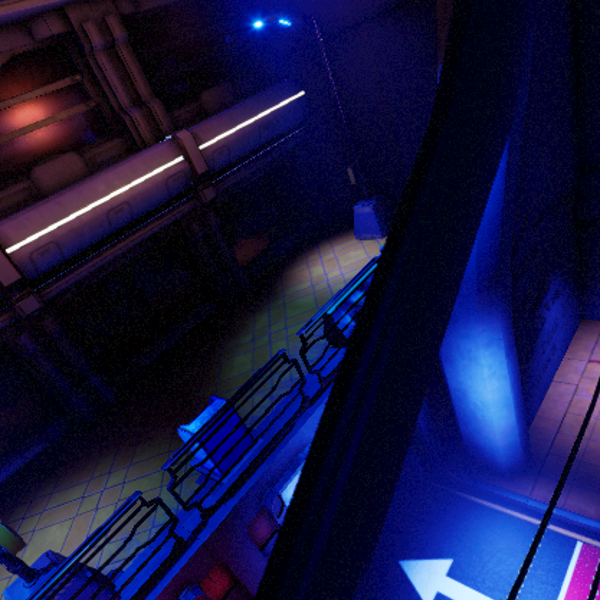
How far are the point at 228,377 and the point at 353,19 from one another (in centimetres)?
951

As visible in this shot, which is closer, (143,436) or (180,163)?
(143,436)

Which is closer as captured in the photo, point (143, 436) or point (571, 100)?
point (143, 436)

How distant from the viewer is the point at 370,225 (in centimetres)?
1403

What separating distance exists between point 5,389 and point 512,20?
39.3ft

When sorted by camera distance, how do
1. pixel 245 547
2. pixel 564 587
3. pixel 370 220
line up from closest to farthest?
pixel 245 547
pixel 564 587
pixel 370 220

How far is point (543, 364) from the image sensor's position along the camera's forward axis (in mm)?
11650

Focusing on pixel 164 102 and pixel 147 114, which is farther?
pixel 164 102

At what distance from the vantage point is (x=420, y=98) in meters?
12.9

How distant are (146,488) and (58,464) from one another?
121 inches

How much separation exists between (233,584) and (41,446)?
5.19m

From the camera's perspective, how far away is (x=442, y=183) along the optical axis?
0.68 metres

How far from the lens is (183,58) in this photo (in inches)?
514

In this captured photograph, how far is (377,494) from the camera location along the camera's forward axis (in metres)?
0.55

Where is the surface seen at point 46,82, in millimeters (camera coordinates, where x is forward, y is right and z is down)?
(10771, -5449, -4621)

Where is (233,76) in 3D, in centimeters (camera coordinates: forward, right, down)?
(1420, -187, -637)

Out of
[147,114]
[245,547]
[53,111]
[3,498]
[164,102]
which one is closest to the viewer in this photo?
[245,547]

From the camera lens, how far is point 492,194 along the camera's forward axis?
814 cm

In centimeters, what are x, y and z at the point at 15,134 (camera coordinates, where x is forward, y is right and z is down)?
(1031, -592, -338)

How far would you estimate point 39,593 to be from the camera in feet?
16.5

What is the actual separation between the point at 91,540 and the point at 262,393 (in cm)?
452

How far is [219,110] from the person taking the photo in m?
13.5

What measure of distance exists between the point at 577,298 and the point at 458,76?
1503 cm
